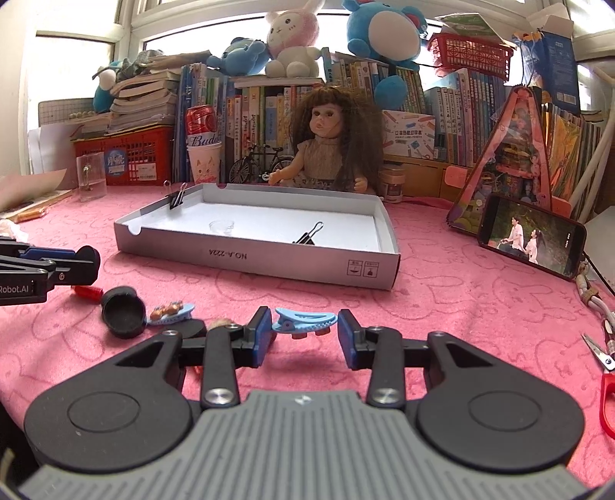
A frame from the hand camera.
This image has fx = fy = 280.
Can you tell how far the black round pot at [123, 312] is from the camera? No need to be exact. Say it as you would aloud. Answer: Seventeen centimetres.
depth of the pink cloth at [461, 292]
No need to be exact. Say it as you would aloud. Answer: Twenty-four centimetres.
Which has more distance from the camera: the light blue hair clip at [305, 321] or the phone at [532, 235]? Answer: The phone.
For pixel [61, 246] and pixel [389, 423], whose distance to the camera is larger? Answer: Pixel [61, 246].
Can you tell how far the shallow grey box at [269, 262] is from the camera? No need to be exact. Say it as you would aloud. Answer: Twenty-five centimetres.
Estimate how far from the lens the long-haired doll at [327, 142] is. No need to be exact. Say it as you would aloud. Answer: Fifty-one centimetres.
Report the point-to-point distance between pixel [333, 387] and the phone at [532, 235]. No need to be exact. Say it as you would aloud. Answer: Thirty-five centimetres.
